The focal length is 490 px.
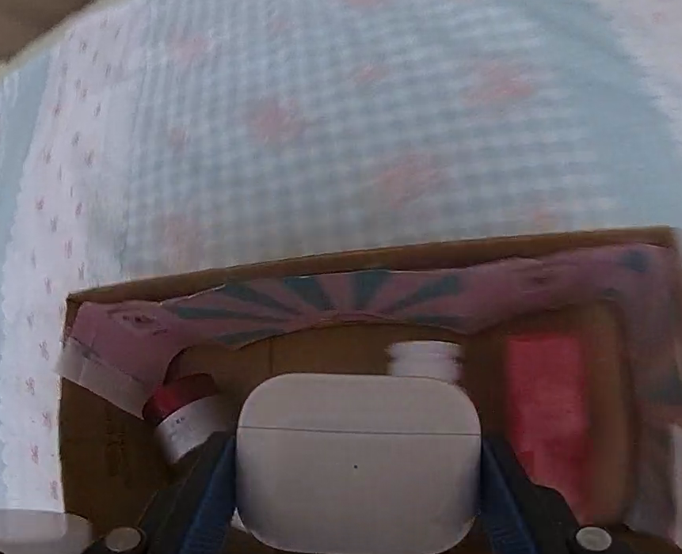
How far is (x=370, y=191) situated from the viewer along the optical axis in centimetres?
29.5

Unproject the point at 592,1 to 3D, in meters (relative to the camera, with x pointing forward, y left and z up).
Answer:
(0.291, -0.189, 0.216)

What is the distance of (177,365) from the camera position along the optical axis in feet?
0.965

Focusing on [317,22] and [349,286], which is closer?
[349,286]

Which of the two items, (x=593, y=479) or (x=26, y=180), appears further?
(x=26, y=180)

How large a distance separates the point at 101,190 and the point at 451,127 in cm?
28.3

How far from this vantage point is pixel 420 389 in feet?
0.331

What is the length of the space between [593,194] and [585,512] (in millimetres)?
178

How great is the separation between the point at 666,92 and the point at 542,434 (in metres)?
0.246

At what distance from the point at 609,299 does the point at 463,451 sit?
178 millimetres

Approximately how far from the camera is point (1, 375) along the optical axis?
34.7 cm

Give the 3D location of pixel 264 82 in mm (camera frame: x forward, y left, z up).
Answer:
(349, 59, 150)

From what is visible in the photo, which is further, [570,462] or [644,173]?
[644,173]

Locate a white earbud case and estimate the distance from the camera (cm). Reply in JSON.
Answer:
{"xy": [357, 461], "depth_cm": 9.4}

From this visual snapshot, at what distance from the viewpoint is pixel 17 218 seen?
40.2cm

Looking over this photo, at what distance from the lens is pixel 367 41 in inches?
13.09

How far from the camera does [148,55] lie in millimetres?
408

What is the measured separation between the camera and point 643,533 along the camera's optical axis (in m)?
0.170
